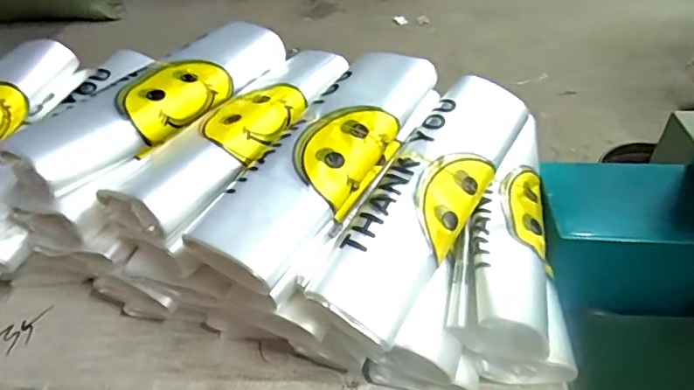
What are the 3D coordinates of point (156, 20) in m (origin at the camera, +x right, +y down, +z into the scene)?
(-0.867, -0.795, 2.422)

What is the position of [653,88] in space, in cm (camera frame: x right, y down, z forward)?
(121.7, -42.2, 210.9)

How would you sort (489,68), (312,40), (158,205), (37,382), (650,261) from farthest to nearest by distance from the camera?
(312,40), (489,68), (650,261), (37,382), (158,205)

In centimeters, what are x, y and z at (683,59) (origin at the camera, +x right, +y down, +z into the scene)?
(140.9, -57.0, 222.7)

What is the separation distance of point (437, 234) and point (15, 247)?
403 millimetres

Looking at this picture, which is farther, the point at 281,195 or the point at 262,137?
the point at 262,137

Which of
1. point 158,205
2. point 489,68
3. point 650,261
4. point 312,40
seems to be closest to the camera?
point 158,205

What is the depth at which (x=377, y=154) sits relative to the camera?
488mm

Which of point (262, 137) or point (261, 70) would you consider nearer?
point (262, 137)

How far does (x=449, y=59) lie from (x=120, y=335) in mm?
2073

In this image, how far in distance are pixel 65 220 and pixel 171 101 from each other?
0.487 feet

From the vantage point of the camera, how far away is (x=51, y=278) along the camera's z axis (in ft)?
1.89

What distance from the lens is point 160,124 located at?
0.52 m

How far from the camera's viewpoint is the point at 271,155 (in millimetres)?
466

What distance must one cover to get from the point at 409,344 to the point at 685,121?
451 mm

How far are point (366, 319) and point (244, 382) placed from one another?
146 millimetres

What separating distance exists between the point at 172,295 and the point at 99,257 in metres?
0.08

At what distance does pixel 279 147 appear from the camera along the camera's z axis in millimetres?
472

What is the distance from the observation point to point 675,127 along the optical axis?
0.65 meters

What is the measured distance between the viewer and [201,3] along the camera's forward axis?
2.57 m

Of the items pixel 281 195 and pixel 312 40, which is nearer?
pixel 281 195

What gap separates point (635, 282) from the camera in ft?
1.87

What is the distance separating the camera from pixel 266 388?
483mm
